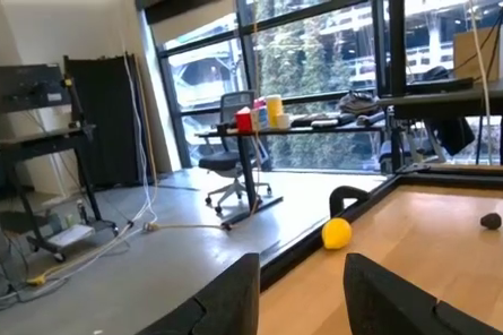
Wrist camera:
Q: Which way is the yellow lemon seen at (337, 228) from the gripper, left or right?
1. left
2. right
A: 2. right
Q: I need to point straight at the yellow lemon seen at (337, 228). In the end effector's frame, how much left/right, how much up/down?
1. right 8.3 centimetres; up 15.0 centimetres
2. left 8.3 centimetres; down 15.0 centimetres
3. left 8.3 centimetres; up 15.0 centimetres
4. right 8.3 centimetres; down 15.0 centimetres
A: 4. right 8.3 centimetres; down 15.0 centimetres
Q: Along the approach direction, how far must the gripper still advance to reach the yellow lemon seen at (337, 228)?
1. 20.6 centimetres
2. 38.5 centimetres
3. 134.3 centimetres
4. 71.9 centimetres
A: 2. 38.5 centimetres
